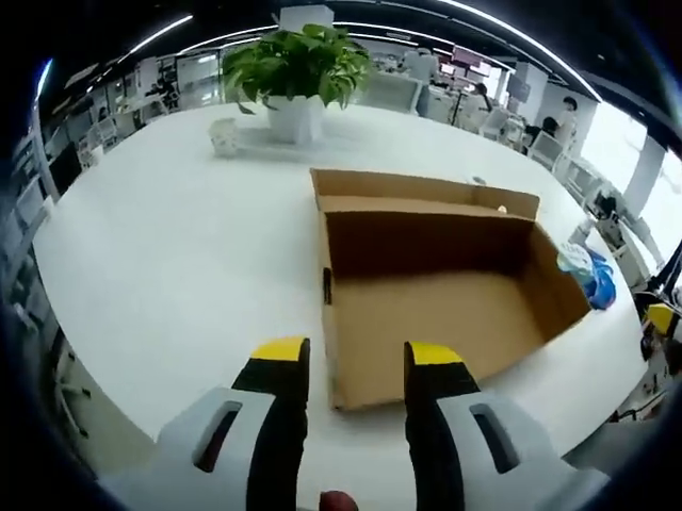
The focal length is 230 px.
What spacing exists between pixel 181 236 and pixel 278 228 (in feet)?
0.51

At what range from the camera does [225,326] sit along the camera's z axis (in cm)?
19.4

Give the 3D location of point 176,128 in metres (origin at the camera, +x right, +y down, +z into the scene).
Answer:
(-0.755, -0.512, 0.657)

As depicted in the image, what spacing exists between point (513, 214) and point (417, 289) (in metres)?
0.21

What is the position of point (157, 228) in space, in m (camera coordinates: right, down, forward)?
(-0.319, -0.030, 0.271)

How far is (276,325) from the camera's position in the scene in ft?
0.67

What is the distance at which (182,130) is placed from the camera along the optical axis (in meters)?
0.62

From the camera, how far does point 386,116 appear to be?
2.617ft

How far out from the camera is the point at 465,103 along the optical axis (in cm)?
227.9

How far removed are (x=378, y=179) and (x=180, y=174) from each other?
0.43 m

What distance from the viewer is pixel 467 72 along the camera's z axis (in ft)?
7.50

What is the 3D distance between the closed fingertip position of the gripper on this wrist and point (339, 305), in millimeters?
102

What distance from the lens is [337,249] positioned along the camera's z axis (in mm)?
225

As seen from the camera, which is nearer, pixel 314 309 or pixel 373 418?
pixel 373 418

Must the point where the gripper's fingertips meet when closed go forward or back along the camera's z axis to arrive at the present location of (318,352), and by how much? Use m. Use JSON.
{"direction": "forward", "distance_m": 0.068}

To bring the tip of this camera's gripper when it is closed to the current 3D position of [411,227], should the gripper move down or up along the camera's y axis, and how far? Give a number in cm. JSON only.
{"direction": "up", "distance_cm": 6.9}

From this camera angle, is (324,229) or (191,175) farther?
(191,175)

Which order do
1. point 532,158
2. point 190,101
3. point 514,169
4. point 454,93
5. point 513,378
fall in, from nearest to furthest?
point 513,378, point 514,169, point 532,158, point 454,93, point 190,101

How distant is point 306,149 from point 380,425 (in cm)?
51.8

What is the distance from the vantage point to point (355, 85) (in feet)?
1.50

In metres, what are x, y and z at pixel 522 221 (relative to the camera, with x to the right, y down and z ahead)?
(0.225, -0.032, 0.232)

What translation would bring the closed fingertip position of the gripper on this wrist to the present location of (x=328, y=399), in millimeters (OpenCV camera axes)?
(-16, 82, 38)

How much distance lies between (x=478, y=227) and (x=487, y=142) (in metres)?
0.91

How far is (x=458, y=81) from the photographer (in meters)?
2.37

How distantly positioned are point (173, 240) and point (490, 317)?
44.4 cm

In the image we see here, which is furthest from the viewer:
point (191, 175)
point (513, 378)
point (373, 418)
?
point (191, 175)
